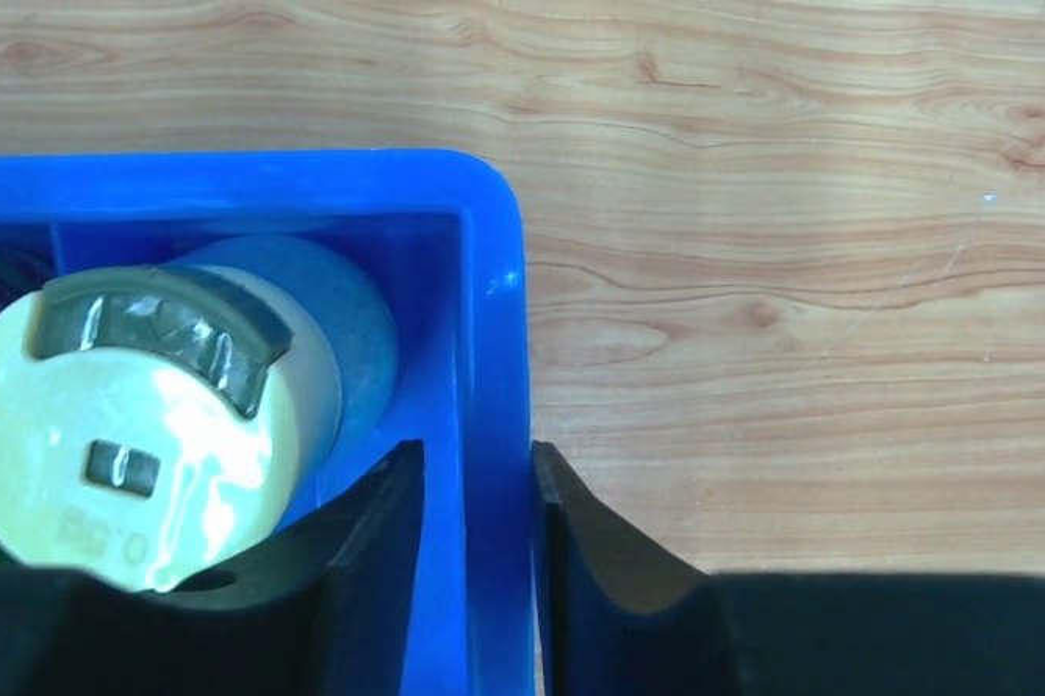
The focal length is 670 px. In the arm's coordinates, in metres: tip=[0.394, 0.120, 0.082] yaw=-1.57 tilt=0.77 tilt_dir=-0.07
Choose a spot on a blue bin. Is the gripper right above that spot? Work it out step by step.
Blue bin: at (413, 210)
Spot straight below the gripper: (475, 460)
Error right in the picture: about -0.011 m
Error up in the picture: about 0.051 m
Picture right, in the arm's axes = (cos(yaw), sin(yaw)) = (cos(-1.57), sin(-1.57)) = (0.001, -1.000)
Picture up, in the arm's axes = (-sin(yaw), cos(yaw)) = (1.000, 0.001)
Move = error right * picture right + error up * picture up = -0.011 * (0.001, -1.000) + 0.051 * (1.000, 0.001) = (0.051, 0.011) m
Target = tip + move = (0.394, 0.120) + (0.051, 0.011) = (0.445, 0.131) m
Distance to move = sqrt(0.051^2 + 0.011^2) = 0.052 m
Lined up (within 0.02 m)? 0.052 >= 0.02, so no
